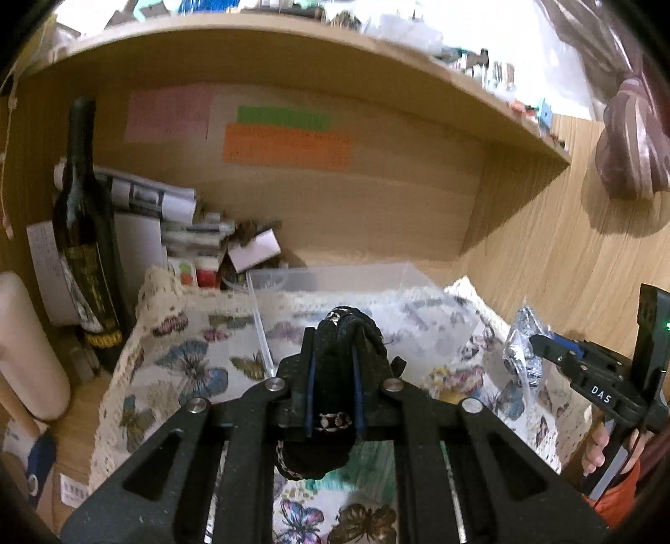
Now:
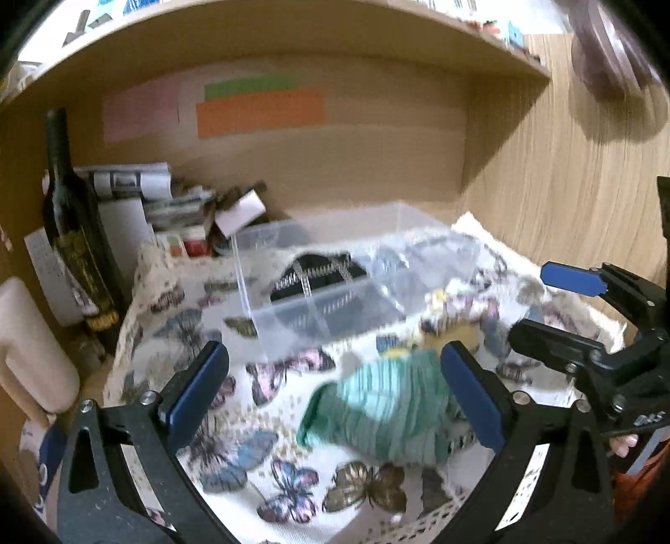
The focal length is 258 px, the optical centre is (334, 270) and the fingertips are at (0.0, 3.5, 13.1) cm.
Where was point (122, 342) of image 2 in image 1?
[123, 363]
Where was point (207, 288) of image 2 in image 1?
[212, 319]
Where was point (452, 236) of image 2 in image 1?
[447, 300]
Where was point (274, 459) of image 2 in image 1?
[283, 499]
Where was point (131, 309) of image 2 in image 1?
[135, 331]
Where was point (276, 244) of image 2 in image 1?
[284, 287]
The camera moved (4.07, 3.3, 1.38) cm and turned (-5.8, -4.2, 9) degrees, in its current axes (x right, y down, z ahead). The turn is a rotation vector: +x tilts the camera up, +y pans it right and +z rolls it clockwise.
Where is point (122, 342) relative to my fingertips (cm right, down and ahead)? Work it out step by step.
Same point in image 1: (123, 363)
Lens distortion: too large to triangulate
Depth by eye ≈ 20.7 cm
Right of the camera ≈ -23.8 cm
Down from the camera ≈ 8.1 cm
Offset = (right, down, depth) − fingertips = (-23.8, 8.1, 20.7) − (0.0, 3.5, 13.1) = (-23.8, 4.6, 7.6) cm
Between the fingers? no
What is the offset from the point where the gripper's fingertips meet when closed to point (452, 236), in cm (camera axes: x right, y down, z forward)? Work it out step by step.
Same point in image 1: (447, 300)
Lens distortion: too large to triangulate
Depth by eye ≈ 29.6 cm
Right of the camera ≈ 14.6 cm
Down from the camera ≈ -4.2 cm
Offset = (right, down, depth) − fingertips = (14.6, -4.2, 29.6) − (0.0, 3.5, 13.1) = (14.6, -7.7, 16.5) cm
Between the fingers? no
